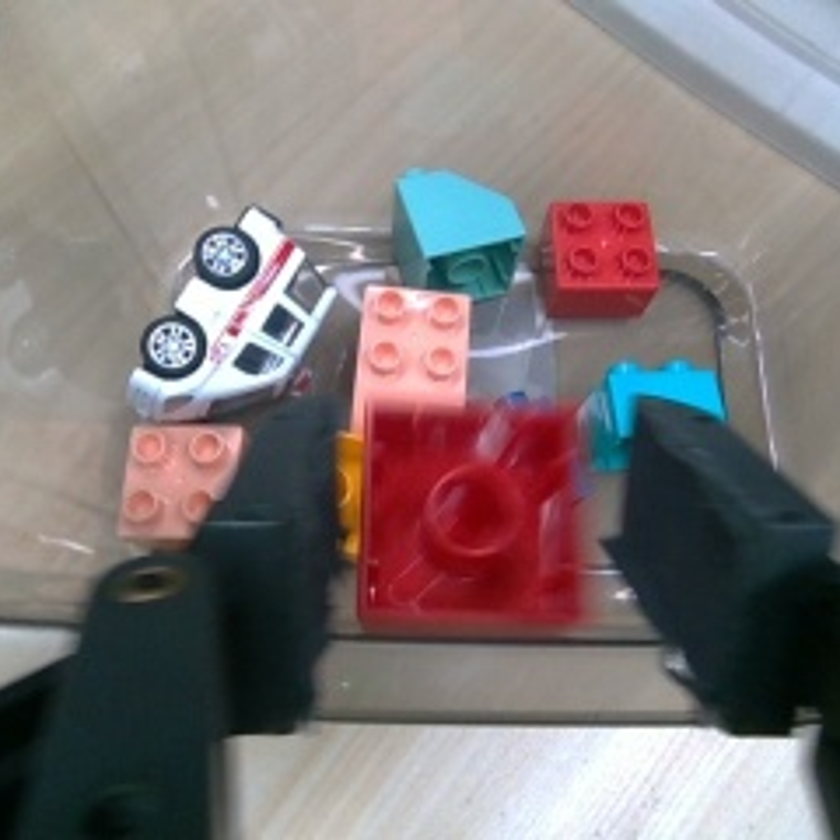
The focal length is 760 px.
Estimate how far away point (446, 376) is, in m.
0.217
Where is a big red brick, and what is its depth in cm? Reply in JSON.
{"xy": [474, 512], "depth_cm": 9.7}
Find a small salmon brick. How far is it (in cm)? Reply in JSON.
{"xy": [180, 481], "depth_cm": 20.4}
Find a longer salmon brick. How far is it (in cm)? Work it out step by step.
Position in the image: (414, 351)
Edge pixels: (358, 359), (466, 365)
Span in pixels = √((466 - 358)² + (365 - 359)²) = 108 px
Real span ≈ 3.1 cm
Depth = focal length × real span / span in pixels = 760 × 3.1 / 108 = 21.8 cm
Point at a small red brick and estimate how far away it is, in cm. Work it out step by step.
Position in the image: (600, 257)
Edge pixels: (540, 260), (656, 260)
Span in pixels = 656 - 540 = 116 px
Real span ≈ 3.5 cm
Depth = focal length × real span / span in pixels = 760 × 3.5 / 116 = 22.9 cm
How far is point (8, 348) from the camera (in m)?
0.191
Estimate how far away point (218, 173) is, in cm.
26.4
